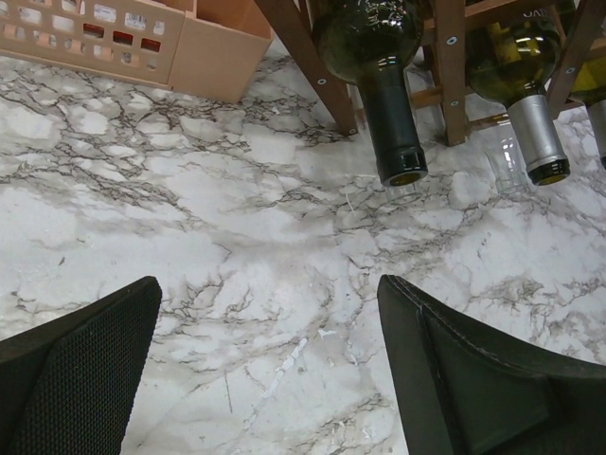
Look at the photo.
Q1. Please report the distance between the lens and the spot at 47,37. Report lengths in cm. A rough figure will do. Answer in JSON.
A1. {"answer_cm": 31}

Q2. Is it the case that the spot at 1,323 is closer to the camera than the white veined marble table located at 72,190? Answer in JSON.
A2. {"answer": true}

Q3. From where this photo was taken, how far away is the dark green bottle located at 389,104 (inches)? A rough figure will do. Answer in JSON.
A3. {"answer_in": 10}

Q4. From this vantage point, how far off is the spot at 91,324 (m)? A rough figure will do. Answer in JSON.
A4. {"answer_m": 0.09}

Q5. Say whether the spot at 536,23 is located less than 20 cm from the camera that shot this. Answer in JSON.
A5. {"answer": false}

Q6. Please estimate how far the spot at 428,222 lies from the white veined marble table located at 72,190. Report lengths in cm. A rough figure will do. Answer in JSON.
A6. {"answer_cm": 35}

